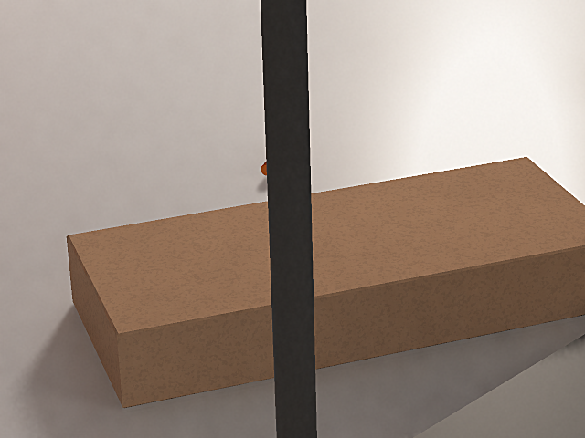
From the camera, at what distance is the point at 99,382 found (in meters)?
0.638

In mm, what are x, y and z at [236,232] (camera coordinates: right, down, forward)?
(-23, 5, 678)

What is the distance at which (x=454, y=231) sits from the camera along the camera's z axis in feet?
2.211

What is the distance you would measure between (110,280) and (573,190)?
24.6 centimetres

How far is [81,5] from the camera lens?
1.040 metres

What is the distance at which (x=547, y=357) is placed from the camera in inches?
24.47

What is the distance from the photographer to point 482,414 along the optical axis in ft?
1.928

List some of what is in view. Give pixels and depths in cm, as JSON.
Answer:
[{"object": "box", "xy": [368, 277], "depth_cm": 64.0}]

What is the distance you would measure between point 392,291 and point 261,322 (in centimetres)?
5.3

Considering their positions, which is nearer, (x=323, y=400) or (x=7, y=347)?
(x=323, y=400)

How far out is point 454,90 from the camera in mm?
896

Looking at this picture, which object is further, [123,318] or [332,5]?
[332,5]

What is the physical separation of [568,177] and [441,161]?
6.2 centimetres

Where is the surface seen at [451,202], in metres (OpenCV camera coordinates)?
(0.066, -0.007, 0.698)

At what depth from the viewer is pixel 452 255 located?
2.150ft

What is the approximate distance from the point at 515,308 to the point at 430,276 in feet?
0.138

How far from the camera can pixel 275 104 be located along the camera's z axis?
0.474 meters

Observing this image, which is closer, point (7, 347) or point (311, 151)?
point (7, 347)
